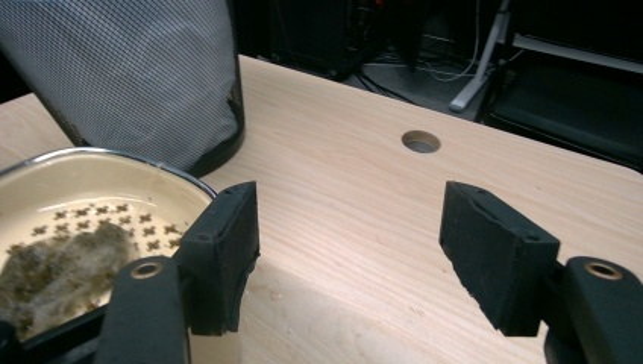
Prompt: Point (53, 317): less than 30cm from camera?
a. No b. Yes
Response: b. Yes

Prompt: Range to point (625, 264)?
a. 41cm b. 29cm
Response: b. 29cm

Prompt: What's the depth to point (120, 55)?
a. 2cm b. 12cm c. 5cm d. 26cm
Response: d. 26cm

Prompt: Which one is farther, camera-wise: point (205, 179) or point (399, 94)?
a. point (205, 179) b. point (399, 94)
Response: b. point (399, 94)

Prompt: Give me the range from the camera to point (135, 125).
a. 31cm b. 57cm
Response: a. 31cm

